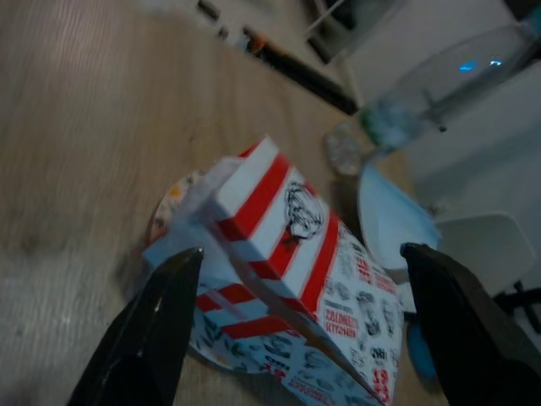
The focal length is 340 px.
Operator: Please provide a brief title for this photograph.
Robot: Striped Food Packaging Between Gripper Fingers
Operator: How far does the box at pixel (286, 246) lie from the point of view of this shot? [centimetres] Roughly is fine.
Robot: 22 centimeters
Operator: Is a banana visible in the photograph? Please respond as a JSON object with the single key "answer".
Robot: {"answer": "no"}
Operator: What's the camera depth reading for the spot at (249, 187)? [centimetres] Roughly is fine.
Robot: 21 centimeters
Operator: How far does the spot at (151, 101) sit from the box at pixel (286, 246)? [centimetres] Roughly is fine.
Robot: 20 centimeters
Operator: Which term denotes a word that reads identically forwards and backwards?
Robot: A palindrome
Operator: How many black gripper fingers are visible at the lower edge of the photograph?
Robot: There are two black gripper fingers visible.
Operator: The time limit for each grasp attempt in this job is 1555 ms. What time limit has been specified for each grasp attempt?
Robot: 1555 ms
